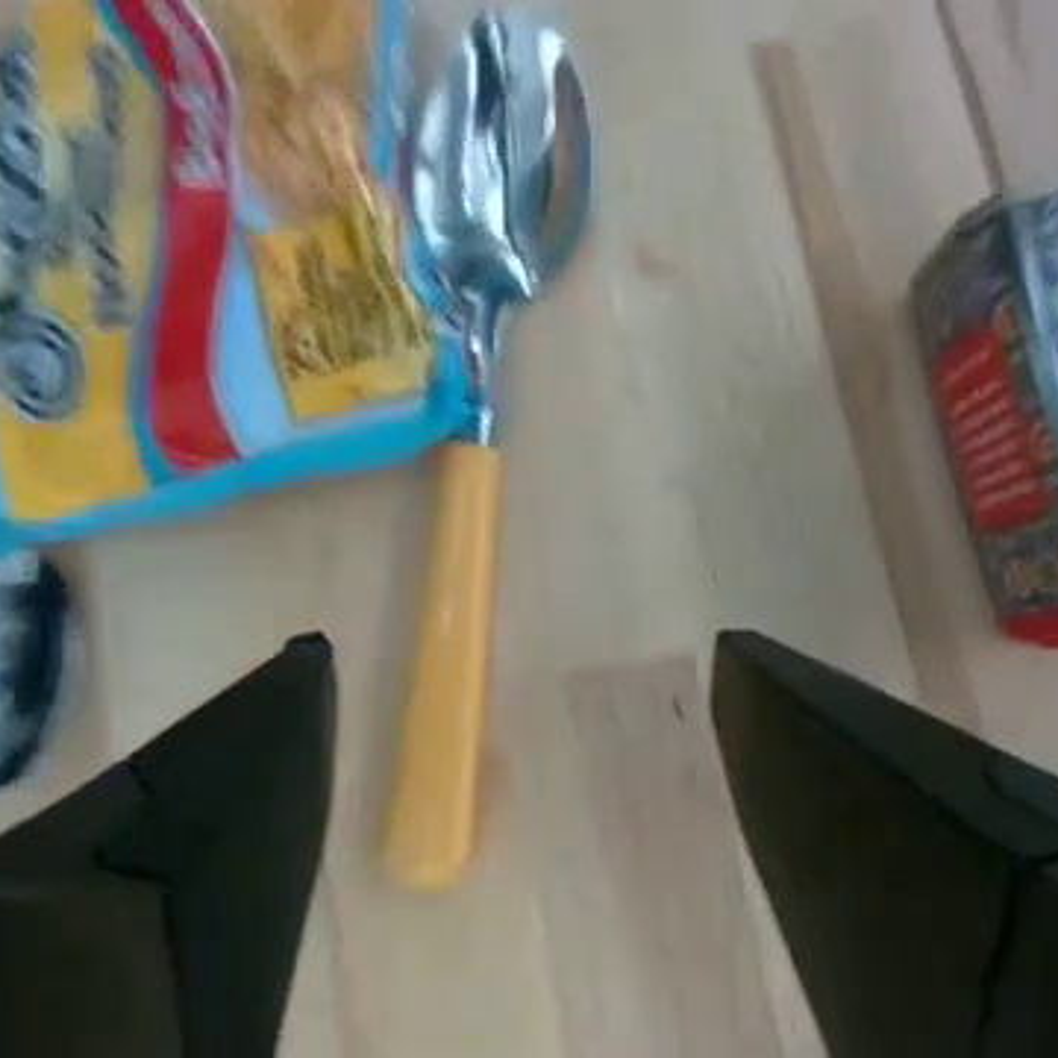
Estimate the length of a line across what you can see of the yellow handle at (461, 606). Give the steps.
True span ~ 9.6 cm
Endpoints: (422, 889), (484, 447)
Span in the image = sqrt((484 - 422)**2 + (889 - 447)**2) = 446 px
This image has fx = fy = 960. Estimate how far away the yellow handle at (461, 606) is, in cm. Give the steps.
Distance = focal length * true span / span in the image = 960 * 9.6 / 446 = 20.7 cm
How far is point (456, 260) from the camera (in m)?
0.206
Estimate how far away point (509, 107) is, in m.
0.219
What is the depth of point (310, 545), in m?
0.221
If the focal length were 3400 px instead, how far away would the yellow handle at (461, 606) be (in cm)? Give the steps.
Distance = focal length * true span / span in the image = 3400 * 9.6 / 446 = 73.2 cm
